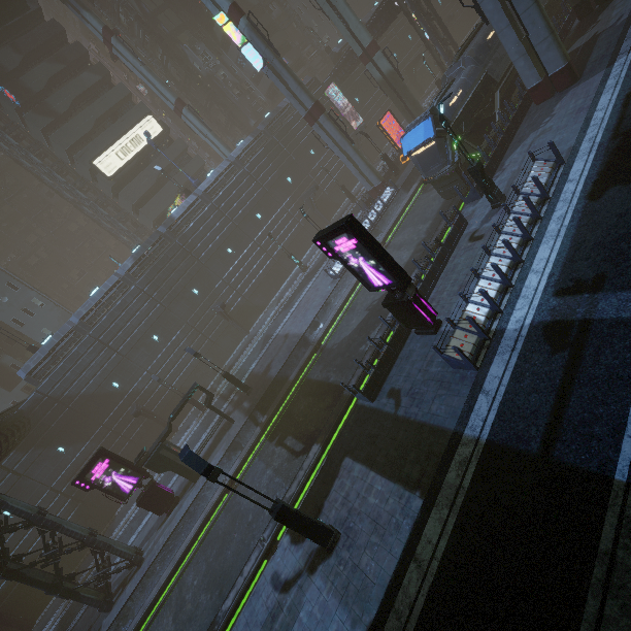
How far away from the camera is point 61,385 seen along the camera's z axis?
95.7 ft

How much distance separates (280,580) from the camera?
442 inches

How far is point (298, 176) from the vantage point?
138ft

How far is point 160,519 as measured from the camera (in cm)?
2207

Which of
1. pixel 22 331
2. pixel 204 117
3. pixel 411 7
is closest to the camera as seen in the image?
pixel 411 7

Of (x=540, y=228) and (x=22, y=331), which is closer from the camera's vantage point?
(x=540, y=228)

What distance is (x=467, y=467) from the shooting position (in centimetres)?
899

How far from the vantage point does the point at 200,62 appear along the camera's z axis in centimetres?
4793

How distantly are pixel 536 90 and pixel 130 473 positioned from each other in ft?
111

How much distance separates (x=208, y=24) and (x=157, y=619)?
222ft

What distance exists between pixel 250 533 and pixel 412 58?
218 ft

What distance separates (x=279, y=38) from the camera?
52.7 metres

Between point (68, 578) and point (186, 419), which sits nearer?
point (68, 578)

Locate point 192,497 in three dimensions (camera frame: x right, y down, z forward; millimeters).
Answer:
(-7694, 11350, 20586)

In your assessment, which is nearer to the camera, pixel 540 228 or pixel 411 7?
pixel 540 228

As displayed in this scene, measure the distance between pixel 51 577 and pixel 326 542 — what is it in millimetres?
18589

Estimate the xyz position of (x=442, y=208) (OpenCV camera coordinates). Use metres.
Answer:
(8.98, -7.54, 23.26)

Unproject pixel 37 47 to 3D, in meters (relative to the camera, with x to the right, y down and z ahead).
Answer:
(-33.09, -31.87, 39.47)

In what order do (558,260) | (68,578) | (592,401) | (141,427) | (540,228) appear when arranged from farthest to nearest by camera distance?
(141,427), (68,578), (540,228), (558,260), (592,401)

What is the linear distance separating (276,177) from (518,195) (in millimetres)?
31626

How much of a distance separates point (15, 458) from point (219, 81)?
2062 inches

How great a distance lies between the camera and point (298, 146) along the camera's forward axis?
42.0 meters

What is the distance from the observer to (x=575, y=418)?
308 inches
